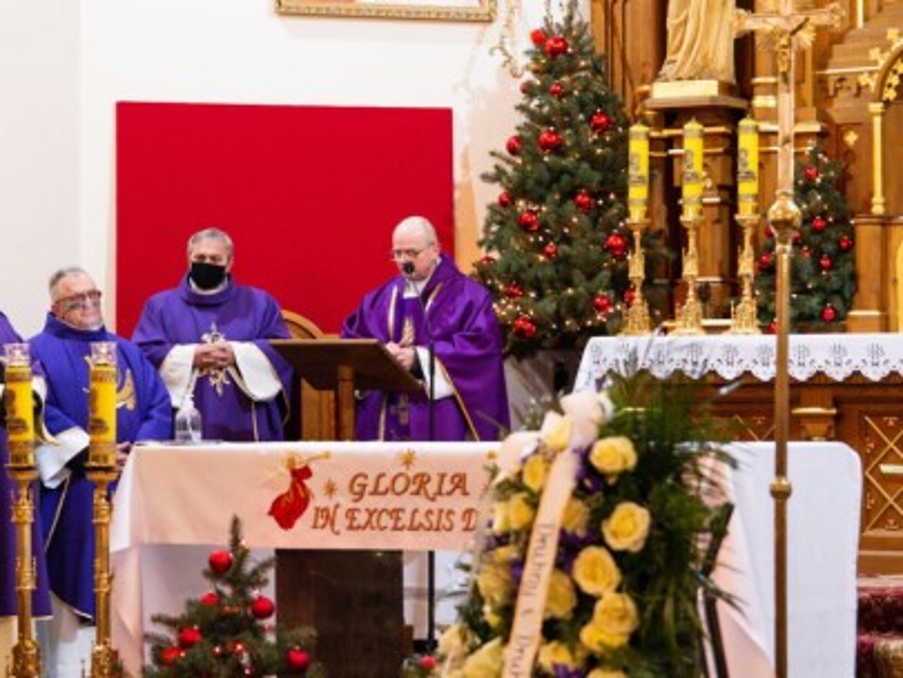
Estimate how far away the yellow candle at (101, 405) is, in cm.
579.3
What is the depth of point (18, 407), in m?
5.781
